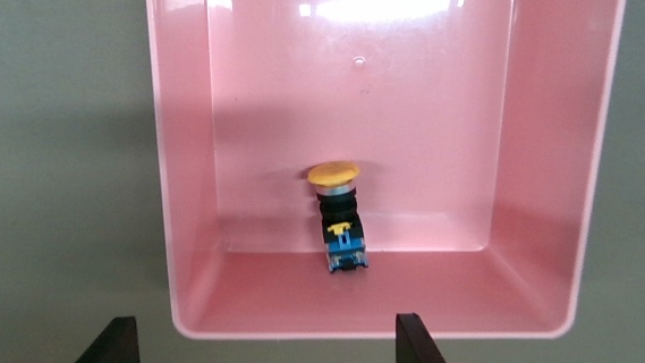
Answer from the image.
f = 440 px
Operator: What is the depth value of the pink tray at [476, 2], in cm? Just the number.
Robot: 31.0
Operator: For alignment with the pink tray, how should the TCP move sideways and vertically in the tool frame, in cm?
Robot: right 14.1, up 15.5
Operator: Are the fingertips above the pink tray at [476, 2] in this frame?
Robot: no
